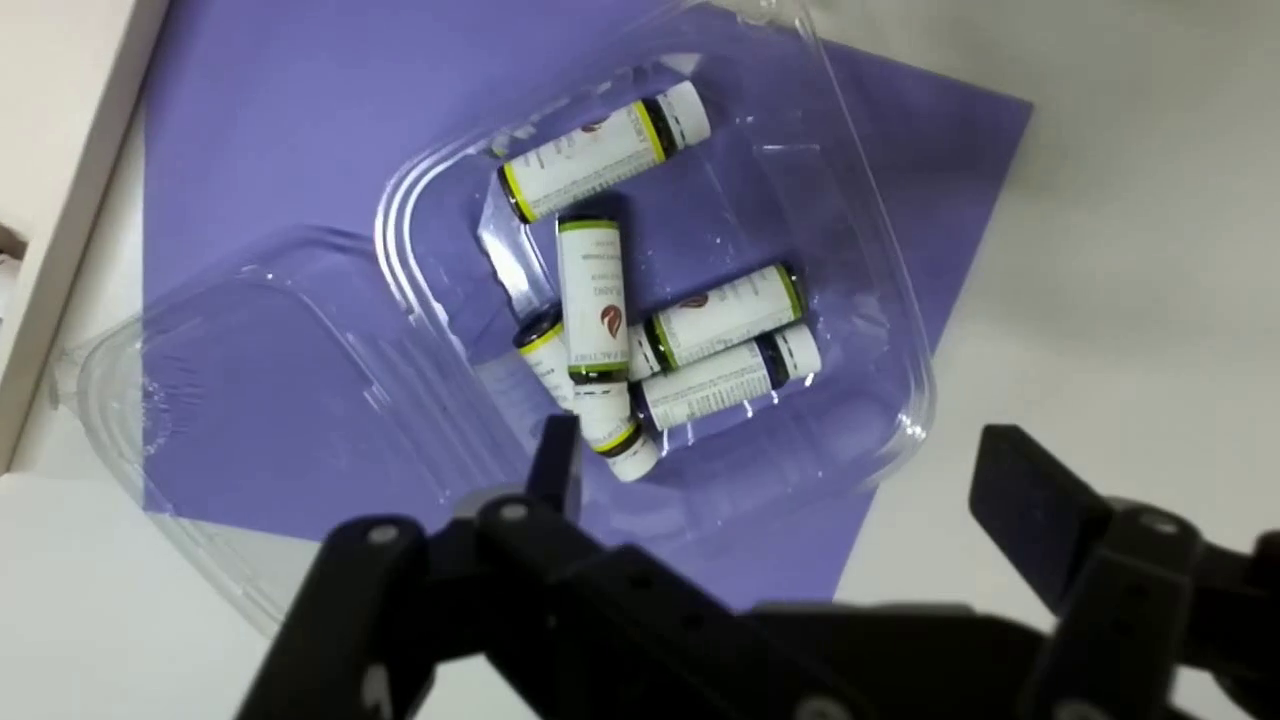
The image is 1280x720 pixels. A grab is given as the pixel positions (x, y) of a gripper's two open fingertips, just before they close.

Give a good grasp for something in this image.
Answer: [[502, 87], [695, 209]]

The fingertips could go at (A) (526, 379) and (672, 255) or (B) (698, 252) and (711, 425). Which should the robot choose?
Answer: B

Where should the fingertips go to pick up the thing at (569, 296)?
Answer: [[689, 245], [708, 434]]

